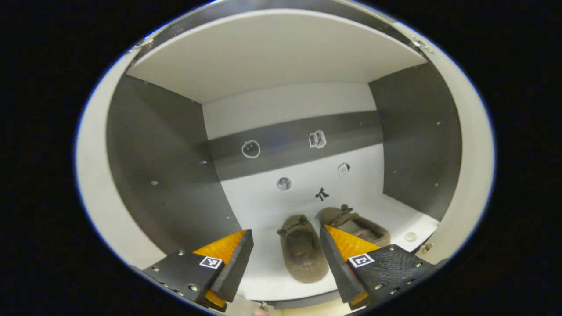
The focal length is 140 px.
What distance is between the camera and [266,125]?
34.0 cm

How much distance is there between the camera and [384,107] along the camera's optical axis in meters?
0.307

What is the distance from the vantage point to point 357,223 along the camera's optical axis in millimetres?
237

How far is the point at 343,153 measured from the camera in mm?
367

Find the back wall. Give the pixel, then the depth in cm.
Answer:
[286,109], 33.9 cm

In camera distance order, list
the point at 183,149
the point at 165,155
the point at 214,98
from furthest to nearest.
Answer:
the point at 214,98 → the point at 183,149 → the point at 165,155

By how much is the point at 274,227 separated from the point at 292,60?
1.601 ft

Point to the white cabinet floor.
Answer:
(395,219)

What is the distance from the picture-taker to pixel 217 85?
0.804 feet

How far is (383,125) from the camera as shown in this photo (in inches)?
13.54

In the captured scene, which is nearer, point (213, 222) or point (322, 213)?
point (213, 222)

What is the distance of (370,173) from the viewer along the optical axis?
386mm

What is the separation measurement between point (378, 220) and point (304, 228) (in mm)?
224

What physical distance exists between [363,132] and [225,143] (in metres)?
0.391

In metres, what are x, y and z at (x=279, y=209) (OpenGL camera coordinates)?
(-0.007, -0.161, -0.378)

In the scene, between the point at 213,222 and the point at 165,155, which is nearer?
the point at 165,155

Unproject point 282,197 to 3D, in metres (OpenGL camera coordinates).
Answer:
(0.000, -0.118, -0.373)

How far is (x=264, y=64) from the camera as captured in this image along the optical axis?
8.04 inches

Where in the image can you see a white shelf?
(272, 53)

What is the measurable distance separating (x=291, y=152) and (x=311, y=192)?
13.7 cm
